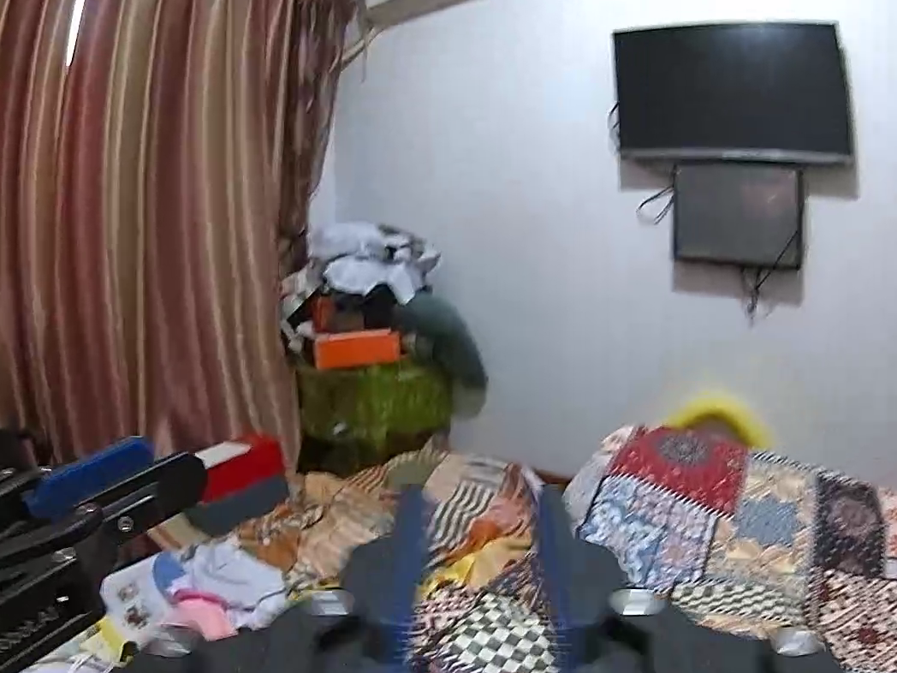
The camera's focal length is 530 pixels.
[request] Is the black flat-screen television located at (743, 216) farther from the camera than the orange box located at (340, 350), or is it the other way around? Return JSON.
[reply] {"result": "orange box"}
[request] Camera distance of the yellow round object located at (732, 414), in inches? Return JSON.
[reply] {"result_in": 60.4}
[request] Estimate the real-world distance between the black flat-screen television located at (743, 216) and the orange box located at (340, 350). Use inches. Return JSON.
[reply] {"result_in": 51.9}
